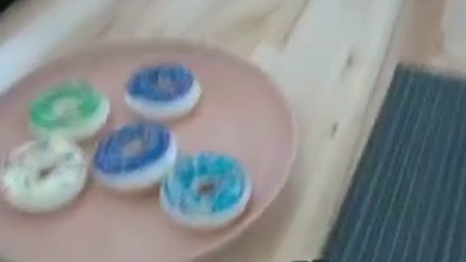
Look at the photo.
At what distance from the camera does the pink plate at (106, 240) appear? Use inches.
10.4 inches
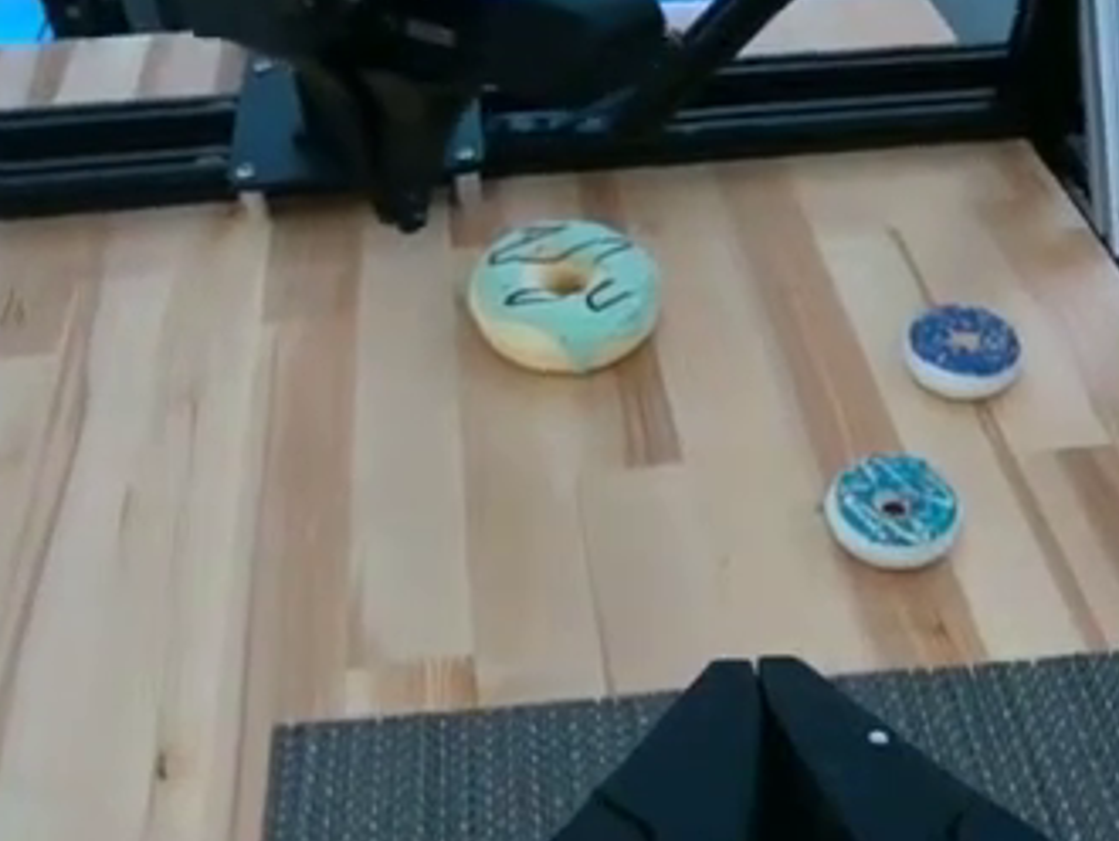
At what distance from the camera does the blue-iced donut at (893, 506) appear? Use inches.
16.1 inches
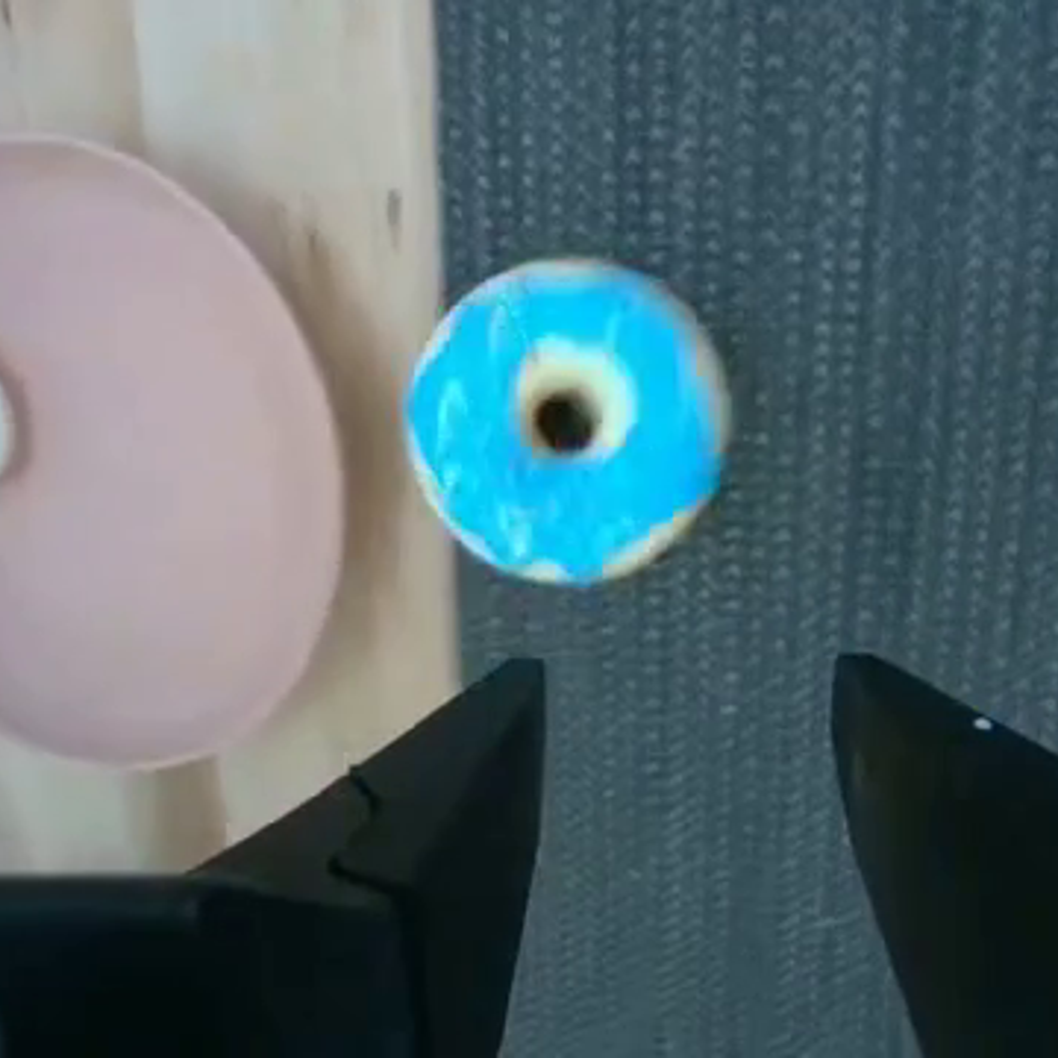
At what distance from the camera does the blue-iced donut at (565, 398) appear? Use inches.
9.2 inches
